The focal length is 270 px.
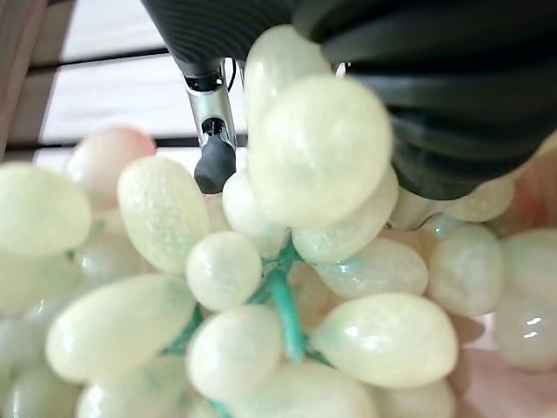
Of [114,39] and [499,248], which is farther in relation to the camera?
[114,39]

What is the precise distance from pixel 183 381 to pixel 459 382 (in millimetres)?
101

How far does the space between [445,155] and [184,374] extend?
10.5cm

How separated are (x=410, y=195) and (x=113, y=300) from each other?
0.099 metres

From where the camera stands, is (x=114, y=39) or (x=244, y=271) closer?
(x=244, y=271)

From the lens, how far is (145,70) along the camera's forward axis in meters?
0.250

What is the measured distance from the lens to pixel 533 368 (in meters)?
0.094

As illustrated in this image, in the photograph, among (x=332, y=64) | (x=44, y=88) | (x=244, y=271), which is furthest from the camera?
(x=44, y=88)

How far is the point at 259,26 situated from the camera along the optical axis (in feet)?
0.237

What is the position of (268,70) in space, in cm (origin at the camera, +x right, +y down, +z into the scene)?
(-0.4, -4.1, 7.2)

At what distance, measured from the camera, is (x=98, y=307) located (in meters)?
0.087

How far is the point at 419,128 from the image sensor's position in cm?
6.4

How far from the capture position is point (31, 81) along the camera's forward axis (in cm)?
26.1

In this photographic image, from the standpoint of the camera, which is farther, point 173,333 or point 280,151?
point 173,333

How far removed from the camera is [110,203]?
9.5 centimetres

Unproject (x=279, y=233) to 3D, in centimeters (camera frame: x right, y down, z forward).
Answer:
(-0.1, 0.3, 9.1)

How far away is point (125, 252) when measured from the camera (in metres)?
0.096

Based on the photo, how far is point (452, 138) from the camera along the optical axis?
0.198ft

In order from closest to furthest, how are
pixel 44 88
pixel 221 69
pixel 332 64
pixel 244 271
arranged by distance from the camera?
pixel 332 64
pixel 244 271
pixel 221 69
pixel 44 88

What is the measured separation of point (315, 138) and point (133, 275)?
3.08 inches

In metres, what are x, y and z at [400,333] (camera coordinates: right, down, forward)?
(0.037, 0.034, 0.086)

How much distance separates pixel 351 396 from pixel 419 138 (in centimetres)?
7.8

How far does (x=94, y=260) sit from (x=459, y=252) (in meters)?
0.130
